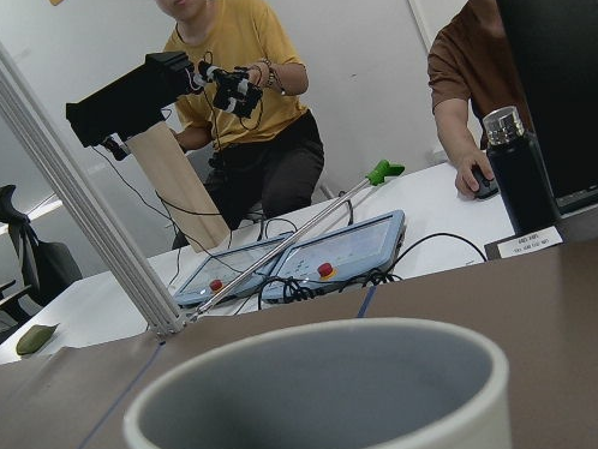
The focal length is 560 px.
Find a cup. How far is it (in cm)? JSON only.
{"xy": [352, 436], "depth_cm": 16.5}
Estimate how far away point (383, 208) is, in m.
1.328
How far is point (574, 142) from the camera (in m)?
0.661
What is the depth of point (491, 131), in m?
0.799
